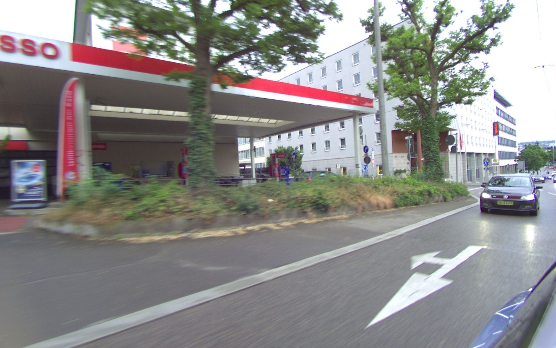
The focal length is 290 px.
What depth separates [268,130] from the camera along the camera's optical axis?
92.5ft

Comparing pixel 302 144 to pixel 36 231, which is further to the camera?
pixel 302 144

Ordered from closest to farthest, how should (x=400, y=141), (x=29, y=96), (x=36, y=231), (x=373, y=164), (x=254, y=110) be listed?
(x=36, y=231)
(x=29, y=96)
(x=254, y=110)
(x=373, y=164)
(x=400, y=141)

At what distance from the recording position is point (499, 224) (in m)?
8.15

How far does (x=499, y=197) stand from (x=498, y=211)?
1.93ft

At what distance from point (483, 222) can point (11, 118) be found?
23874 millimetres

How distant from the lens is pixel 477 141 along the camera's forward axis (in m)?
52.4

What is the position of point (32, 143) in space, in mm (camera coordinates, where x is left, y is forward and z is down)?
(17294, 20576, -1832)

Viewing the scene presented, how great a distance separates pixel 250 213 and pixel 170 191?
209 cm

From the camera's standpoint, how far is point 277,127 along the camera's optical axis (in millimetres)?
26574

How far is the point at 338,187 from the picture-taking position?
11.1 metres

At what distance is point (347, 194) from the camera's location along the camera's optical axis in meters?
10.1

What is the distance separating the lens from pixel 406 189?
1226cm

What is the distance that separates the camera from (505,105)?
75394 mm

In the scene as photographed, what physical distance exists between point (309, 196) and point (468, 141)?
49523 millimetres

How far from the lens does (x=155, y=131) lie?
24333mm

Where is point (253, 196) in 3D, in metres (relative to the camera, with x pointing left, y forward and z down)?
(0.58, 8.04, 0.69)

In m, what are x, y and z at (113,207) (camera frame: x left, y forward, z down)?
(3.59, 6.44, 0.80)

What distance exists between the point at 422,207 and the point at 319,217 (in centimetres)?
542

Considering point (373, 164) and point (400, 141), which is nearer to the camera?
point (373, 164)

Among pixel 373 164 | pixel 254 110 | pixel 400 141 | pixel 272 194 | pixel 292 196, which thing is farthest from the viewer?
pixel 400 141

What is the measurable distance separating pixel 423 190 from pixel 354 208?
16.4ft

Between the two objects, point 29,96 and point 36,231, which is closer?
point 36,231
